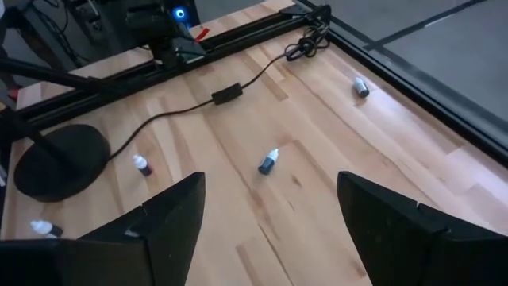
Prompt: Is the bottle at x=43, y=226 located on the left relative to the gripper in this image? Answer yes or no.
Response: yes

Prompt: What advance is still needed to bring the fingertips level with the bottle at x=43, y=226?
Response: 201 millimeters

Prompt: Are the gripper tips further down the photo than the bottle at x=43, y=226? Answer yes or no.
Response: no

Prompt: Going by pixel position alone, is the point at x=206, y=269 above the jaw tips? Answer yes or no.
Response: no

